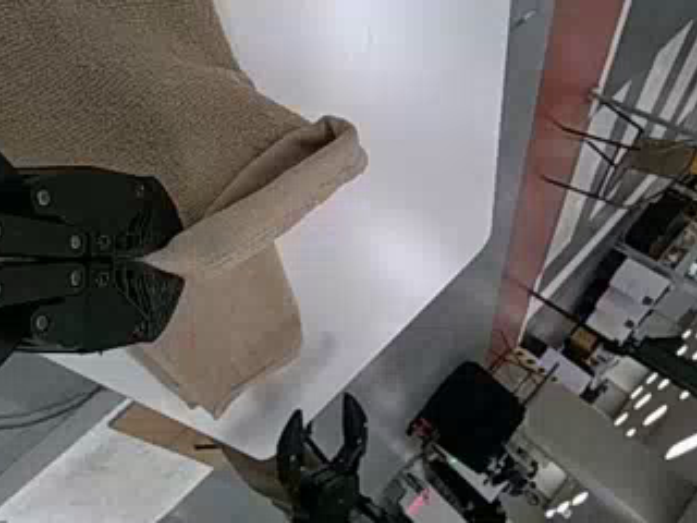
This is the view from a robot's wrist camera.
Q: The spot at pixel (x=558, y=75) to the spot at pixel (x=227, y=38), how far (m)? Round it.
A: I'd say 2.90 m.
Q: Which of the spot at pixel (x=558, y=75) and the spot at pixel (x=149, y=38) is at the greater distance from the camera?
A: The spot at pixel (x=558, y=75) is farther.
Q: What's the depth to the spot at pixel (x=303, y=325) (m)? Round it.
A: I'd say 0.63 m.
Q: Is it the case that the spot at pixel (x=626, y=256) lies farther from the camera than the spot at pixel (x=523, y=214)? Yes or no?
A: yes
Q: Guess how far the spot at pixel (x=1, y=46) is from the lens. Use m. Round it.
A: Approximately 0.24 m.
